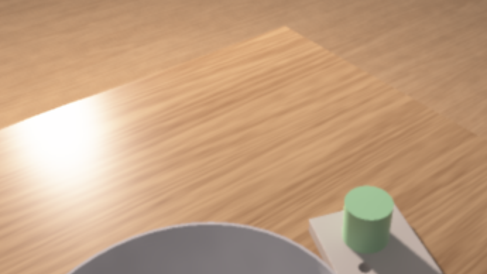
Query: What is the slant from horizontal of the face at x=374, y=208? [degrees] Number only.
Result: 0
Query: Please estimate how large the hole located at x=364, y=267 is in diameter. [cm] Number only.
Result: 1.0
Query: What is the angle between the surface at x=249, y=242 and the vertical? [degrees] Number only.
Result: 29
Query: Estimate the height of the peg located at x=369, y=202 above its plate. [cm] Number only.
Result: 3.6
